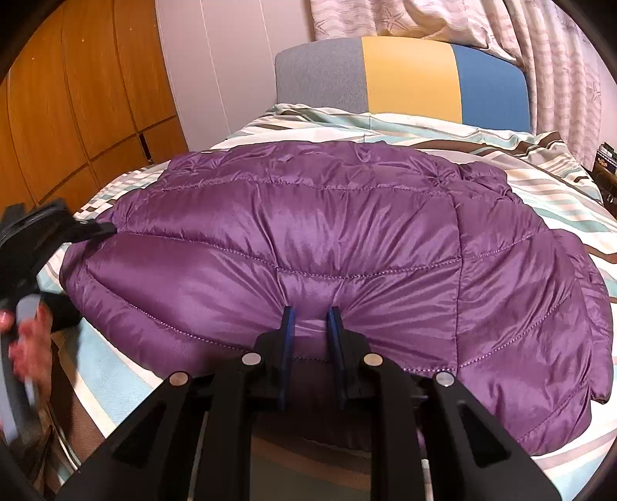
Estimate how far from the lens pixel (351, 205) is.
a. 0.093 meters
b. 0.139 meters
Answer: b
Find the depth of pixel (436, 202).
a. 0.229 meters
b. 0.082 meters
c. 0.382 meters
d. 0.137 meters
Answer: d
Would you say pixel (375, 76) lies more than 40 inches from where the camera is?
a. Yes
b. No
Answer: b
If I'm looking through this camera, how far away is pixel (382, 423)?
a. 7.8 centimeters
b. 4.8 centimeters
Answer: b
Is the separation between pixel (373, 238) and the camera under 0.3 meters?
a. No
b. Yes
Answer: b
